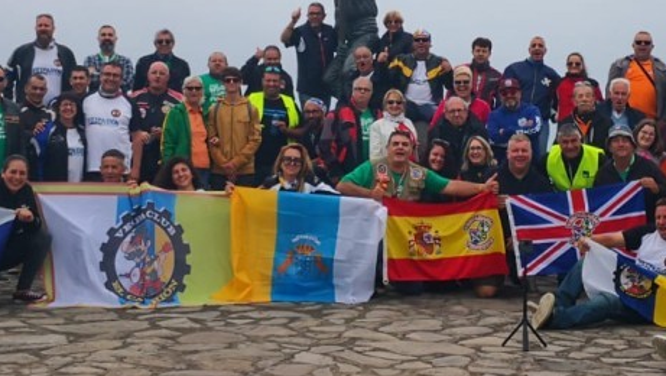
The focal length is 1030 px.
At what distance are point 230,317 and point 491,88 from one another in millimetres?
4508

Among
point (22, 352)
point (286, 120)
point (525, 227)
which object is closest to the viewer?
point (22, 352)

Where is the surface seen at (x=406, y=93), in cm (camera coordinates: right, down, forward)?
(88, -112, 1215)

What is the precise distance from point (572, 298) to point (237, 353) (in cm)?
301

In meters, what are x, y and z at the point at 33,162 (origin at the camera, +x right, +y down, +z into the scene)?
(-3.16, -0.28, 11.21)

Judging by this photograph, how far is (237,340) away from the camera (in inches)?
325

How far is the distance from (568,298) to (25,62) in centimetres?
685

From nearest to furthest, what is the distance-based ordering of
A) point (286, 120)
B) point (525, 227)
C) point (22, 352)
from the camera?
point (22, 352) < point (525, 227) < point (286, 120)

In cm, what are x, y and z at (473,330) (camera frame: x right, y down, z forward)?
(115, 115, 853)

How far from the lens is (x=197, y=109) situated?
11.0 metres

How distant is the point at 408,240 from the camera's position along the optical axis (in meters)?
10.4

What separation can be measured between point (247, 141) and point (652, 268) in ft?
15.0

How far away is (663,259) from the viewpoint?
8536mm

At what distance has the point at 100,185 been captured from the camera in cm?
1028

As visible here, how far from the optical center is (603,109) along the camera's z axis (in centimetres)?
1099

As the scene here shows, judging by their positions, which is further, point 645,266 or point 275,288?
point 275,288

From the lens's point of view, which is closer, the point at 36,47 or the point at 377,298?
the point at 377,298

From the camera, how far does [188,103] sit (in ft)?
36.1

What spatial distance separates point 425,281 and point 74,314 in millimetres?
3360

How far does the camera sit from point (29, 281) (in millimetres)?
10102

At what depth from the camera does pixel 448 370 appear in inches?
278

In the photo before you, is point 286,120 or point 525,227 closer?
point 525,227

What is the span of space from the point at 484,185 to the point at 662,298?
237 centimetres
